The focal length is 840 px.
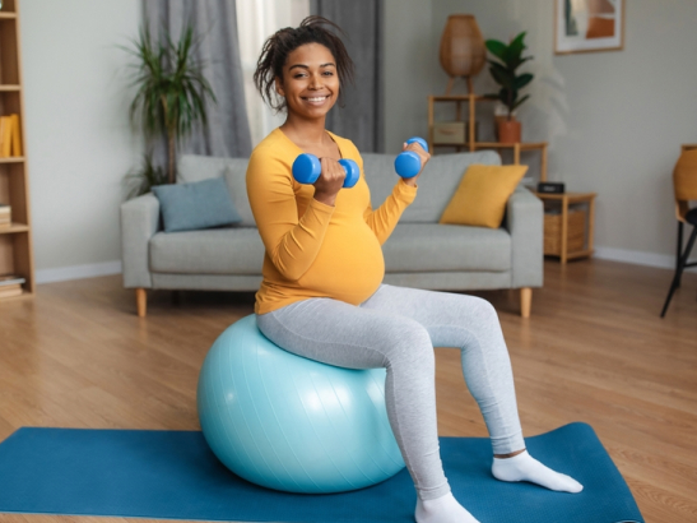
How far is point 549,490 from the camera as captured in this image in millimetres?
2065

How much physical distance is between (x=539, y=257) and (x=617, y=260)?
5.69 ft

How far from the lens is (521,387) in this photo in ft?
9.68

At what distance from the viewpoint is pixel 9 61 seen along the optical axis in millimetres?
4409

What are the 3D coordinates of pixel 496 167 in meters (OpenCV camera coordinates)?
(0.75, -0.48, 4.31)

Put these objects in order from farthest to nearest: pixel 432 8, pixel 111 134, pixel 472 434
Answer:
pixel 432 8 → pixel 111 134 → pixel 472 434

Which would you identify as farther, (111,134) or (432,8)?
(432,8)

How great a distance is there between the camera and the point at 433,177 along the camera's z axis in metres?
4.48

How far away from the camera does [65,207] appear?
5014 mm

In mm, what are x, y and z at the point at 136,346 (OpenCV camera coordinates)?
(-892, 358, 3520)

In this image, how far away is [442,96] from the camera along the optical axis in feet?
19.2

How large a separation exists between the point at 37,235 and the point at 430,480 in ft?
12.4

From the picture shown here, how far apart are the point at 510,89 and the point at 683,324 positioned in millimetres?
2320

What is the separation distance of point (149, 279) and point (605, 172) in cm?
309

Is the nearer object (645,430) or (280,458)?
(280,458)

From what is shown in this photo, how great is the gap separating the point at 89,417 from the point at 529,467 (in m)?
1.39

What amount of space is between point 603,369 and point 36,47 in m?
3.55

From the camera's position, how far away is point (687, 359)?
3.28 m

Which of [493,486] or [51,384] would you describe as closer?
[493,486]

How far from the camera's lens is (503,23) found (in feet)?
19.8

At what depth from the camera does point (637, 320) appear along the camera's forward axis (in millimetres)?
3884

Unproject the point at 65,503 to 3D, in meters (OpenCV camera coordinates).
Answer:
(-0.69, 0.59, 2.02)

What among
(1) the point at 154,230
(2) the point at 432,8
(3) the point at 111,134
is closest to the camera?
(1) the point at 154,230
